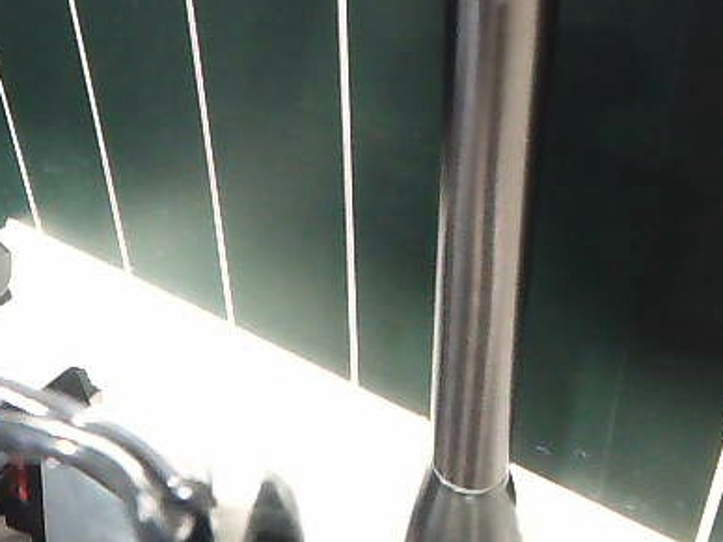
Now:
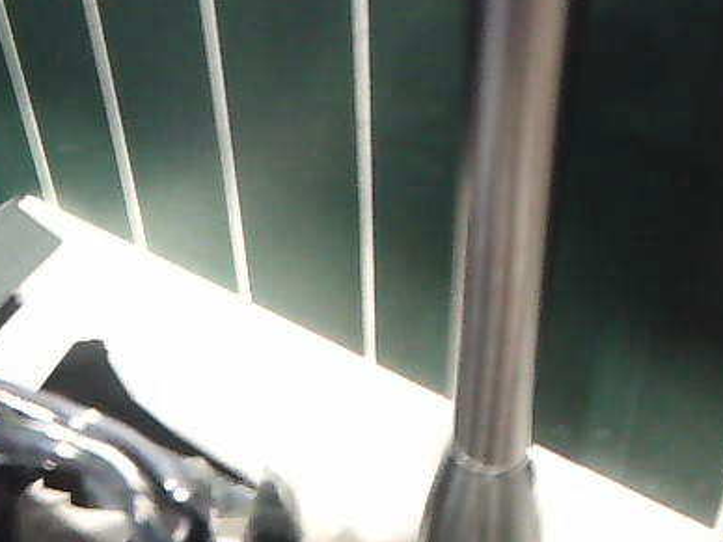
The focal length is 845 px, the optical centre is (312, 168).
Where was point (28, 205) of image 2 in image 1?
[11, 229]
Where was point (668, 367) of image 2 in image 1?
[645, 386]
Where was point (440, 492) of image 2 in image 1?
[422, 514]
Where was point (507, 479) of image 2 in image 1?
[488, 499]
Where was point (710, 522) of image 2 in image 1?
[689, 540]
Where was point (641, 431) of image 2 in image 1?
[621, 449]
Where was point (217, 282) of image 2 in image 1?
[202, 306]
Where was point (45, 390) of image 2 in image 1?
moved
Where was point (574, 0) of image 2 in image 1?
[547, 29]
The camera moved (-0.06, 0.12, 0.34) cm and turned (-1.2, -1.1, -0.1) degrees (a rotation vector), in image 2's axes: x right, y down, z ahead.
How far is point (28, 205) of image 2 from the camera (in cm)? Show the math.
Match in image 1: (11, 229)
Lens distortion: small
Without the rotation = (11, 229) rotated by (1.2, 1.1, 0.1) degrees = (29, 210)
Shift in y = 210 - 205 = 5 px, too small to triangulate
Estimated depth: about 54.0 cm
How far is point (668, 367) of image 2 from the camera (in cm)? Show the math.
Match in image 1: (645, 386)
Lens distortion: small
Without the rotation = (645, 386) rotated by (1.2, 1.1, 0.1) degrees = (662, 369)
Shift in x = 662 - 668 = -6 px, too small to triangulate
Estimated depth: about 29.9 cm
